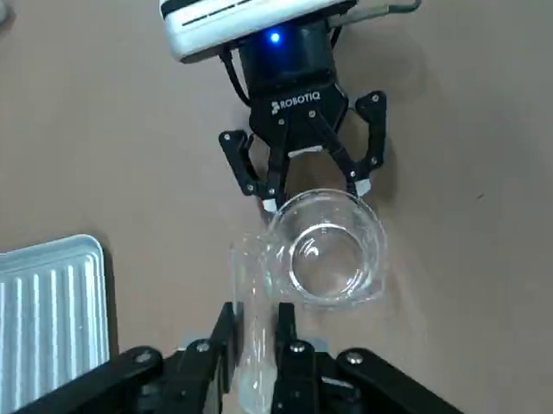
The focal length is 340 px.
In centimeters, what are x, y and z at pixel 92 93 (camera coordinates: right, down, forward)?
(-22.4, -14.3, 40.1)

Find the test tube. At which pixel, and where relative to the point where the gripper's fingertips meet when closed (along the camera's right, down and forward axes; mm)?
(251, 293), offset (-4, -11, 6)

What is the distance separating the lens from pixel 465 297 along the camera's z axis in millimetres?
280

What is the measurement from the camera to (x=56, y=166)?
38.1cm

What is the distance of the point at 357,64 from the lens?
13.90 inches

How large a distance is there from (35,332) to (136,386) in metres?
0.313

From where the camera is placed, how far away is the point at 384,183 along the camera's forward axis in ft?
1.037

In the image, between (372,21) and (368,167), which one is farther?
(372,21)

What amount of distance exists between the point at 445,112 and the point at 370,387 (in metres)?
0.308

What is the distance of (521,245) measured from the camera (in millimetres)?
284

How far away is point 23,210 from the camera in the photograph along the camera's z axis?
0.372 m

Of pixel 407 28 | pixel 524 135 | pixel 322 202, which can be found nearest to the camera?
pixel 322 202

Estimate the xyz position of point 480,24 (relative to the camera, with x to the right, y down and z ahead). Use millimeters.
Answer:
(209, -193, 342)

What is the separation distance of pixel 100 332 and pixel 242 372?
0.730 feet

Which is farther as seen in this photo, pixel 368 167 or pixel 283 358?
pixel 368 167

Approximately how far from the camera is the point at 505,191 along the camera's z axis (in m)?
0.297

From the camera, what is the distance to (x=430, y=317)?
0.281 metres

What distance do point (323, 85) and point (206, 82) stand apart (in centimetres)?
17.5
